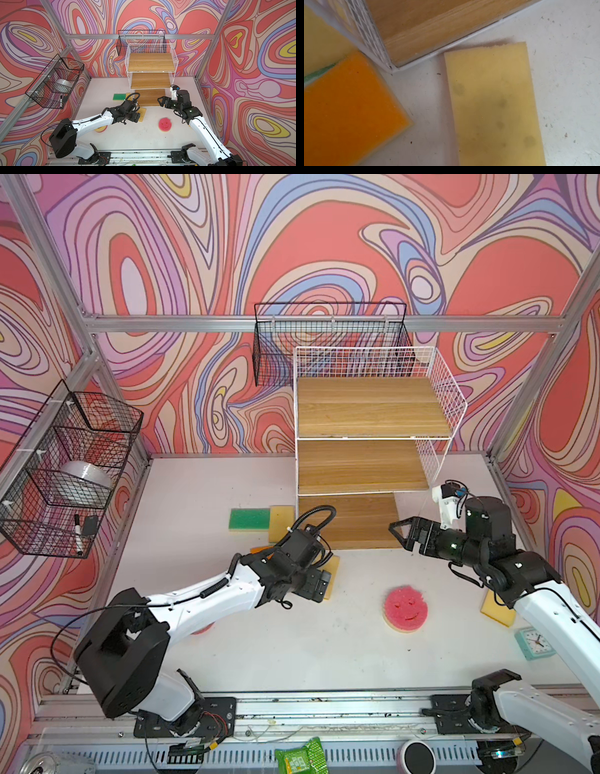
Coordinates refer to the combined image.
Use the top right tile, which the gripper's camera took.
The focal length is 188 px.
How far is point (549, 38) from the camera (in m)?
0.18
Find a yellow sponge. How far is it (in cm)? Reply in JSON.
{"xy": [495, 124], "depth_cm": 15.5}
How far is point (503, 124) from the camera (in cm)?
15.6
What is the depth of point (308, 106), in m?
0.15
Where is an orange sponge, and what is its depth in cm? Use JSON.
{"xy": [319, 134], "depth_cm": 14.6}
